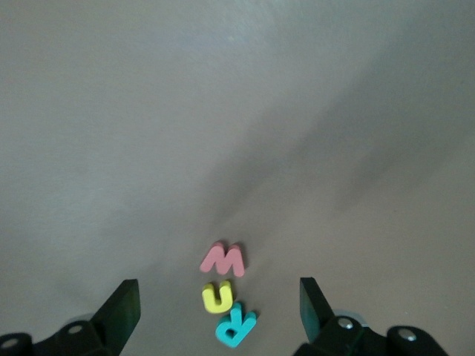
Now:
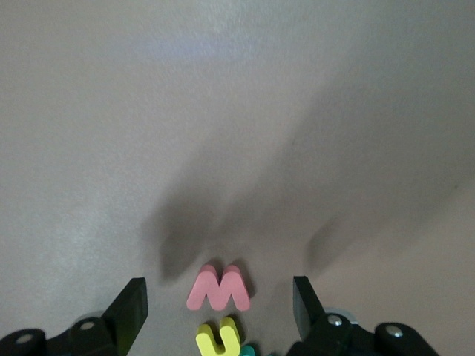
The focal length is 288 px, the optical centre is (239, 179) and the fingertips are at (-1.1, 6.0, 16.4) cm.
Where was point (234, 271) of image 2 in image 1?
[237, 249]
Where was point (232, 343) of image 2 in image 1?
[227, 299]
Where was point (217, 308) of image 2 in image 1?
[221, 272]
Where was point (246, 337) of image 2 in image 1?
[237, 295]
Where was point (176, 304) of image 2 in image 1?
[191, 267]
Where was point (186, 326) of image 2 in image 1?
[197, 283]
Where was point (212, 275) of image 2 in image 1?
[221, 249]
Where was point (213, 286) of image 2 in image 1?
[220, 256]
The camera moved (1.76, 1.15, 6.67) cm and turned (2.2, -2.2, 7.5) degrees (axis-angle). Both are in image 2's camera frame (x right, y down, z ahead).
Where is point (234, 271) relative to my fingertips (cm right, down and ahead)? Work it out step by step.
In image 1: (237, 249)
Lens distortion: small
Without the rotation = (237, 249) rotated by (-2.2, 2.2, -7.5) degrees = (258, 260)
Shift in x = 258 - 234 = 24 px
Pixels from centre = 258 - 239 = 19 px
Depth = (focal length * move right - pixels from centre * move ahead) / shift = (288 * 1.76 - 19 * 6.67) / 24 = (506.88 - 126.73) / 24 = 380.15 / 24 = 15.8 cm
Right of the camera = (x - centre x) * depth / focal length = (234 - 239) * 15.8 / 288 = -0.3 cm
Down from the camera = (y - centre y) * depth / focal length = (271 - 179) * 15.8 / 288 = 5.0 cm
From the fingertips = (right, down, depth) - fingertips = (-0.3, 5.0, 15.8) - (-1.1, 6.0, 16.4) = (0.8, -1.0, -0.6) cm
Would the fingertips close on that exact spot? yes
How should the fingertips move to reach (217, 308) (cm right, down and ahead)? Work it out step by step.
In image 1: (221, 272)
Lens distortion: small
Without the rotation = (221, 272) rotated by (-2.2, 2.2, -7.5) degrees = (245, 285)
Shift in x = 245 - 217 = 28 px
Pixels from centre = 245 - 239 = 6 px
Depth = (focal length * move right - pixels from centre * move ahead) / shift = (288 * 1.76 - 6 * 6.67) / 28 = (506.88 - 40.02) / 28 = 466.86 / 28 = 16.7 cm
Right of the camera = (x - centre x) * depth / focal length = (217 - 239) * 16.7 / 288 = -1.3 cm
Down from the camera = (y - centre y) * depth / focal length = (308 - 179) * 16.7 / 288 = 7.5 cm
From the fingertips = (right, down, depth) - fingertips = (-1.3, 7.5, 16.7) - (-1.1, 6.0, 16.4) = (-0.2, 1.5, 0.3) cm
Would the fingertips close on that exact spot? maybe
